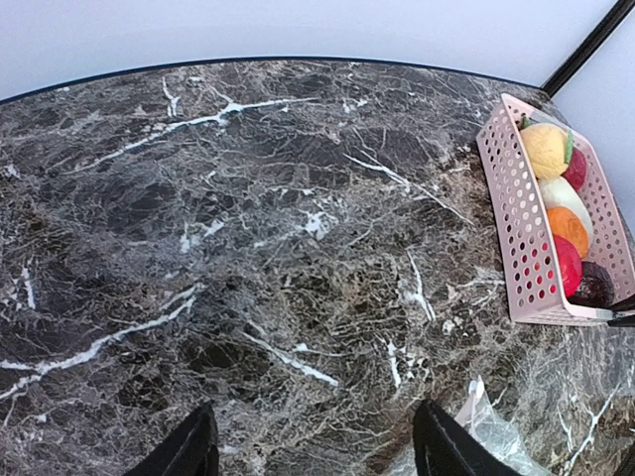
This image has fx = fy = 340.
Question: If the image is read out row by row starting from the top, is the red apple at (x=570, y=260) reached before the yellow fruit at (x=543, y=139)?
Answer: no

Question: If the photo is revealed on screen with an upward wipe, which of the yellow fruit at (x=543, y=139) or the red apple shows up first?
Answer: the red apple

